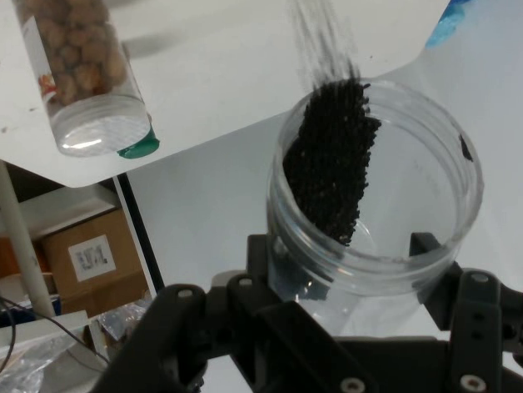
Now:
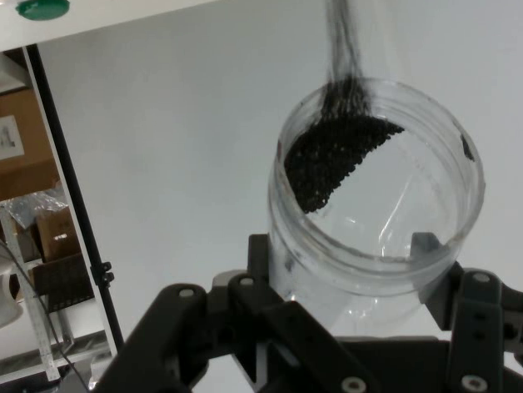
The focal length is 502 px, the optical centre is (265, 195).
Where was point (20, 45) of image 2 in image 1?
[112, 175]
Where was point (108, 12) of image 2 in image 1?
[186, 139]
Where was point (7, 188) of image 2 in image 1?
[101, 303]
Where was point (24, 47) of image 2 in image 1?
[115, 177]
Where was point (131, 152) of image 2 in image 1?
[211, 257]
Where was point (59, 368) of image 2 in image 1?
out of view
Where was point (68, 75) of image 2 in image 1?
[153, 194]
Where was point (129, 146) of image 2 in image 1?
[209, 252]
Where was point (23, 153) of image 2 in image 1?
[115, 268]
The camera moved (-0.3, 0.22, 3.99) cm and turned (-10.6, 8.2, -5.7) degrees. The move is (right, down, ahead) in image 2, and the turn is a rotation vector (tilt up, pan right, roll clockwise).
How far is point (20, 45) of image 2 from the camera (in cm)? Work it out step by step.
Match in image 1: (112, 175)
Lens distortion: small
Without the rotation = (112, 175) rotated by (10.6, -8.2, 5.7) degrees = (31, 56)
Parallax in x = 31 - 20 = 11 px
Pixels from centre = 31 - 265 = -234 px
Depth = (focal length * move right - pixels from centre * move ahead) / parallax = (502 * (-0.3) - (-234) * 3.99) / 11 = (-150.6 - (-933.66)) / 11 = 783.06 / 11 = 71.2 cm
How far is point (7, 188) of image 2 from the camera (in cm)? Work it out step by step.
Match in image 1: (101, 303)
Lens distortion: small
Without the rotation = (101, 303) rotated by (10.6, -8.2, 5.7) degrees = (15, 191)
Parallax in x = 15 - 7 = 8 px, too small to triangulate
Depth ≈ 124.3 cm
